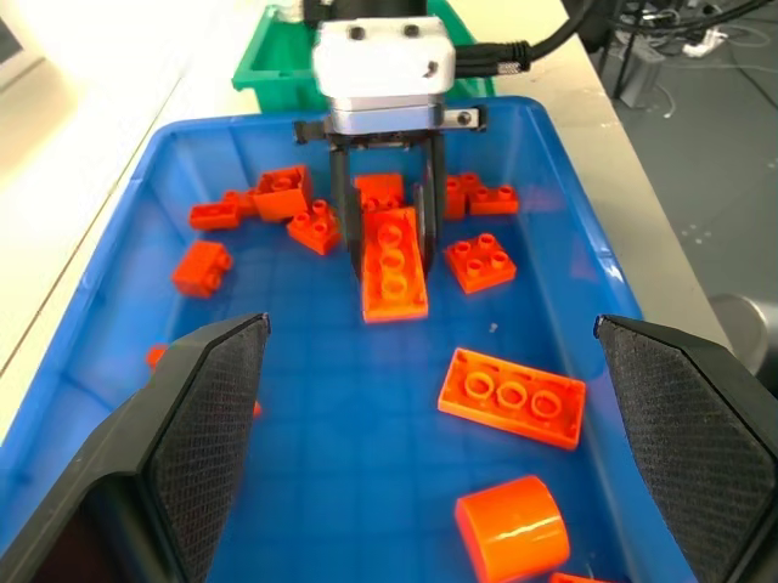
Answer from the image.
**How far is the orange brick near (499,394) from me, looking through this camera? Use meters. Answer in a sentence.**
From the viewpoint of this photo, the orange brick near (499,394) is 0.208 meters away.

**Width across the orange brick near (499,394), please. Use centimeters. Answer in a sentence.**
In reality, the orange brick near (499,394) is 2.9 centimeters wide.

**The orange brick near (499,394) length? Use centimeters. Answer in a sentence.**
Along its longest axis, the orange brick near (499,394) measures 5.9 centimeters.

